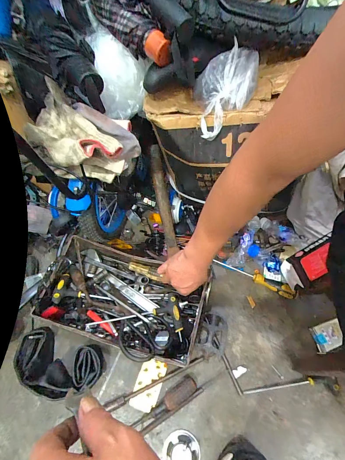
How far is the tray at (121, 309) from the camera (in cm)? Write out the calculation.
Edges: (43, 277), (200, 331)
Actual size across the line of sight: about 40.3 cm
Size in the image = sqrt((200 - 43)^2 + (331 - 277)^2) = 166 px
Focal length: about 250 px
Distance from the camera = focal length * actual size / size in the image = 250 * 40.3 / 166 = 60.7 cm
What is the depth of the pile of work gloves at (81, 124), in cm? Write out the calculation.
Edges: (46, 96), (139, 155)
Actual size across the line of sight: about 19.3 cm
Size in the image = sqrt((139 - 46)^2 + (155 - 96)^2) = 110 px
Distance from the camera = focal length * actual size / size in the image = 250 * 19.3 / 110 = 43.9 cm
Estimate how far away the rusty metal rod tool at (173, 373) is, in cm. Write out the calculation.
Edges: (105, 408), (204, 359)
Actual size across the line of sight: about 25.2 cm
Size in the image = sqrt((204 - 105)^2 + (408 - 359)^2) = 110 px
Distance from the camera = focal length * actual size / size in the image = 250 * 25.2 / 110 = 57.3 cm
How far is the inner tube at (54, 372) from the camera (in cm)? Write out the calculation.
Edges: (17, 349), (99, 379)
Actual size across the line of sight: about 19.6 cm
Size in the image = sqrt((99 - 17)^2 + (379 - 349)^2) = 87 px
Distance from the camera = focal length * actual size / size in the image = 250 * 19.6 / 87 = 56.3 cm
